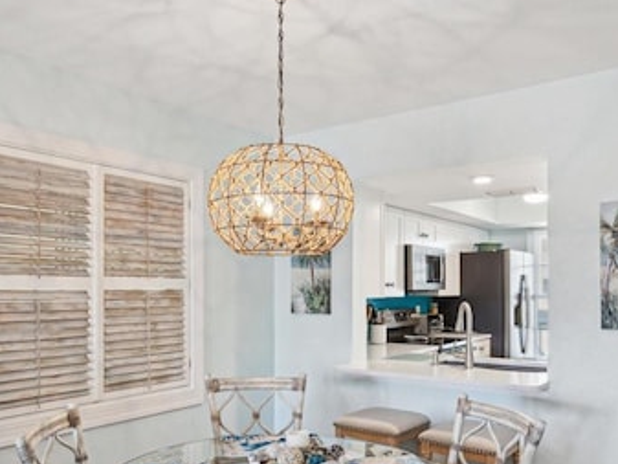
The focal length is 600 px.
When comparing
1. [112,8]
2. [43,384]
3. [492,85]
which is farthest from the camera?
[492,85]

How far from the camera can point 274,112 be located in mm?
3678

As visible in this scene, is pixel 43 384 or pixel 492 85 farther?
pixel 492 85

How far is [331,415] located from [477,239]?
4.34 m

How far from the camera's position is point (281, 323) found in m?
4.13

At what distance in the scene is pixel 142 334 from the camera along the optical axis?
10.6 feet

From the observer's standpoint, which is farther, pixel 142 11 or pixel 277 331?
pixel 277 331

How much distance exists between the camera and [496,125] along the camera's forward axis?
335 centimetres

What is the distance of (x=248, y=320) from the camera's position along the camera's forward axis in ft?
12.9

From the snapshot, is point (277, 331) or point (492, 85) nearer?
point (492, 85)

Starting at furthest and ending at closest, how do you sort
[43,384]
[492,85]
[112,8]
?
[492,85] > [43,384] > [112,8]

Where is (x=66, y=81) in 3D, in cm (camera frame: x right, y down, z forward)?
(-119, -73, 296)

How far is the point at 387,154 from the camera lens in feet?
12.3

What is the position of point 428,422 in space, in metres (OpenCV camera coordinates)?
(0.67, 1.09, 3.39)

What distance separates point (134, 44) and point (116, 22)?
21 cm

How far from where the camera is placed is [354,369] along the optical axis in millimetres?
3739

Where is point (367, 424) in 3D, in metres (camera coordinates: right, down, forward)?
(0.32, 1.07, 3.28)

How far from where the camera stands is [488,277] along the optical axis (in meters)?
6.68

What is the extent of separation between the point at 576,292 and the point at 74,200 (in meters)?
2.53

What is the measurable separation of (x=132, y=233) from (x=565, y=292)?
89.3 inches

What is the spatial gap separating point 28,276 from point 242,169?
128 centimetres

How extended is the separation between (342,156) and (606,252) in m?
1.68

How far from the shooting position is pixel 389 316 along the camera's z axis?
611 cm
